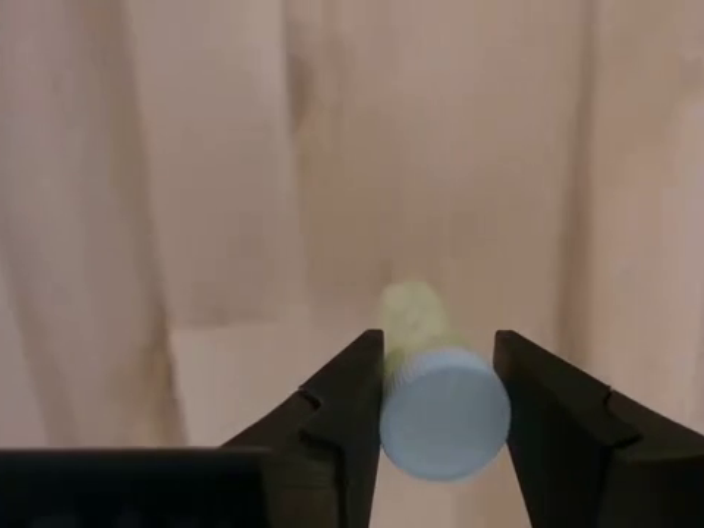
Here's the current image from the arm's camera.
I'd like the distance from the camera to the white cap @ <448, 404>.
8.4 centimetres
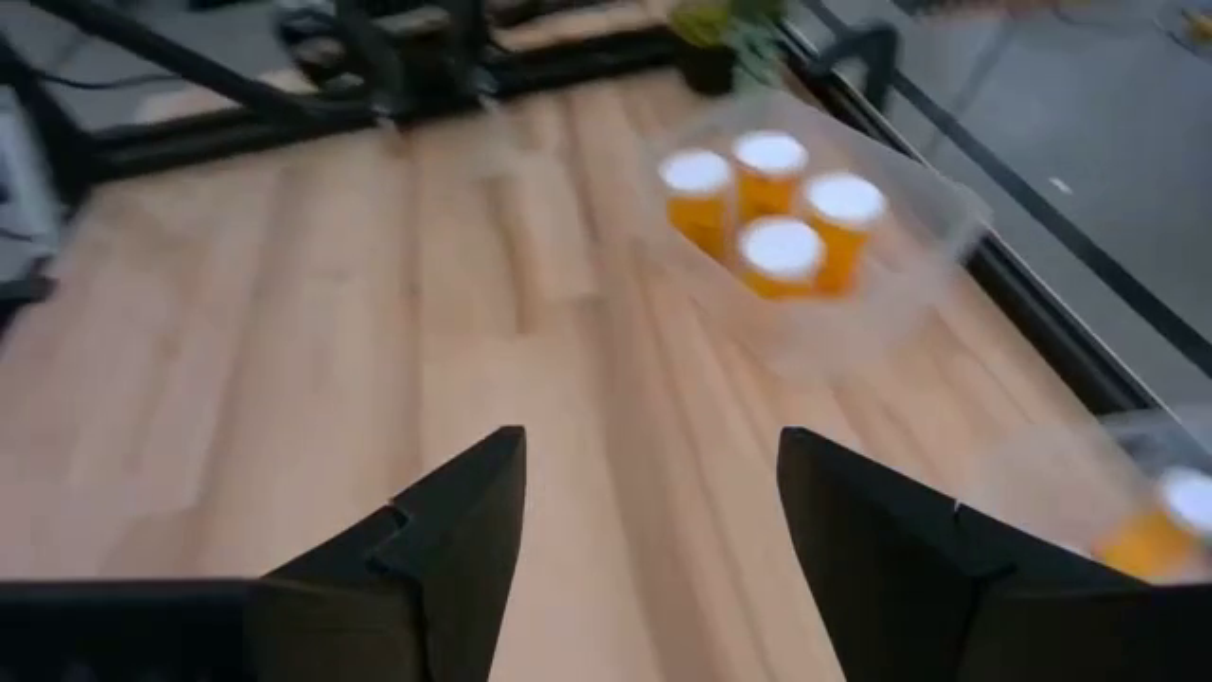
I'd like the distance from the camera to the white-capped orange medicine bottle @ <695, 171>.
40.7 centimetres
